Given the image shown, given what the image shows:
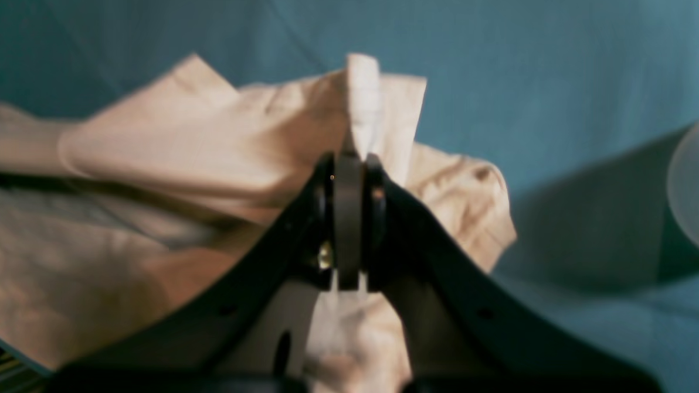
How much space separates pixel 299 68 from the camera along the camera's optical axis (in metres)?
0.21

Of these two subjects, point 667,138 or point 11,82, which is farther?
point 11,82

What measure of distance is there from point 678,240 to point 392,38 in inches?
7.93

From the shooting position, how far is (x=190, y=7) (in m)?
0.22

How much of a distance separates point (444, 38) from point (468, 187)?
0.09m

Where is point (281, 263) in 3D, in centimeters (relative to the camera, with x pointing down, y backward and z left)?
(1.5, -7.1, 1.5)

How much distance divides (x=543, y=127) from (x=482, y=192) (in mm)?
52

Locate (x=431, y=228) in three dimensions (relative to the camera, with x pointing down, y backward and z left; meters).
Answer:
(0.008, -0.081, -0.021)

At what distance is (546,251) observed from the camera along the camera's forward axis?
0.607 feet

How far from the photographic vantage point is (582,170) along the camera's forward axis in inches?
7.16

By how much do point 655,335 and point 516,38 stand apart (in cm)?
18.8

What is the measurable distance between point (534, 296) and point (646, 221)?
0.08 meters

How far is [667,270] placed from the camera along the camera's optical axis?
0.17 meters

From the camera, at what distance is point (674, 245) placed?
17.4cm

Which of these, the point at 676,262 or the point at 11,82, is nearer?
the point at 676,262

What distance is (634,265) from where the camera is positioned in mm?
178

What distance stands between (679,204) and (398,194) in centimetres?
18.2

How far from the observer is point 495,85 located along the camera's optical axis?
0.616 ft

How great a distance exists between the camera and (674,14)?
17.2 cm

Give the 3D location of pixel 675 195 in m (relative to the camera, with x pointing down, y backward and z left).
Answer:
(0.000, -0.170, -0.180)
